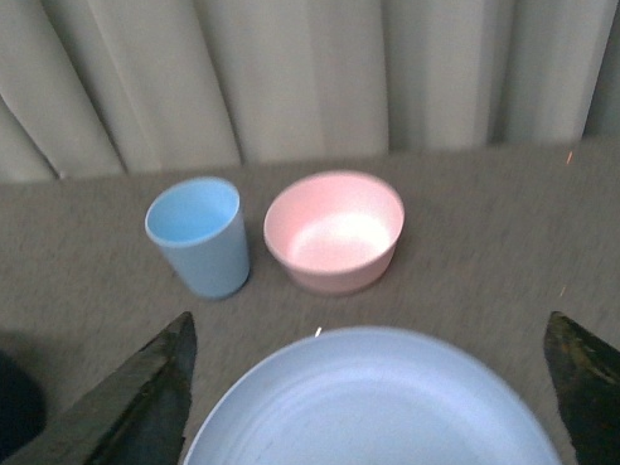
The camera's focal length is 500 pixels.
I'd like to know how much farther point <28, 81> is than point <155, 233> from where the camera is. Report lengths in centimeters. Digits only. 9.0
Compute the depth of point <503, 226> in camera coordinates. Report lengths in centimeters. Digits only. 45.8
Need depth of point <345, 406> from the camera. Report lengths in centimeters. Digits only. 34.9
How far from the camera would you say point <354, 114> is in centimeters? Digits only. 52.7
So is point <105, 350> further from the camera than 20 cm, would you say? yes
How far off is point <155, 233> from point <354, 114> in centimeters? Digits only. 24.6
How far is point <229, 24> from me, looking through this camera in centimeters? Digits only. 47.0
